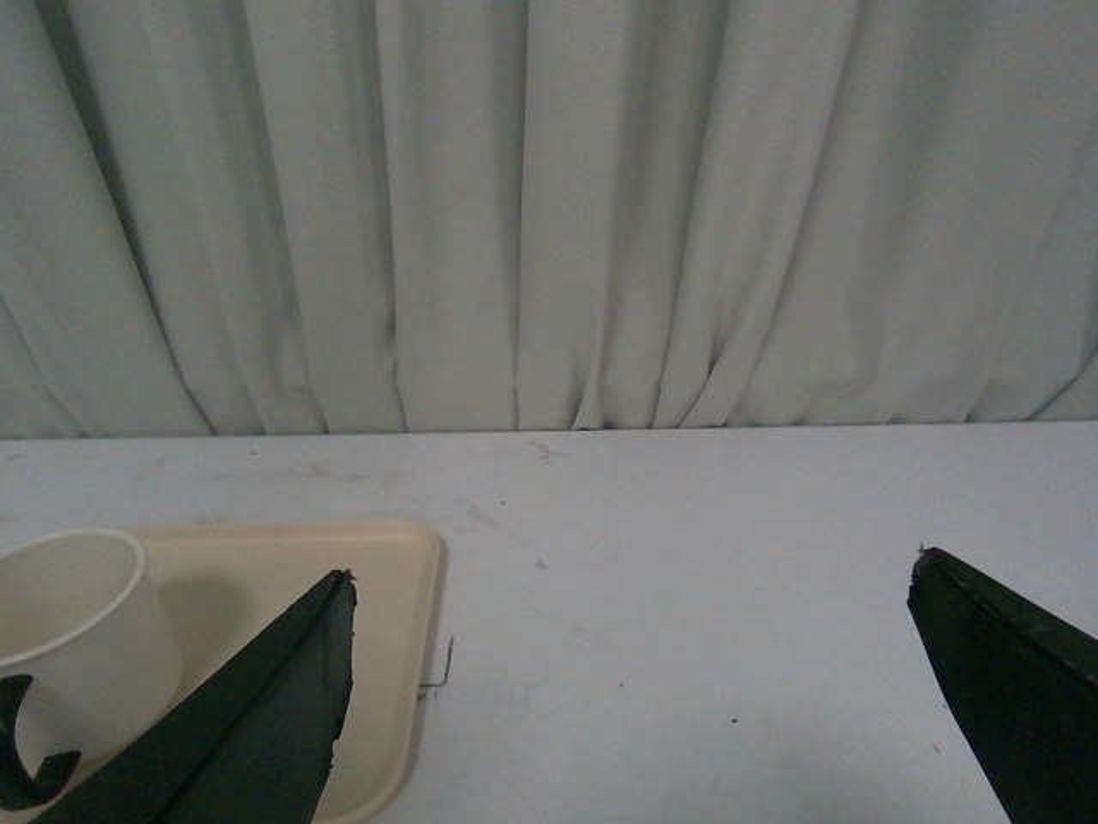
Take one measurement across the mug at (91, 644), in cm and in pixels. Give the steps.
Actual size ≈ 11.8 cm
Endpoints: (91, 531), (91, 759)
Size in pixels = 759 - 531 = 228 px
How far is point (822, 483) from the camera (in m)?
0.558
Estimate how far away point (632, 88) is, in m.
0.456
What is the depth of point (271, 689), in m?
0.075
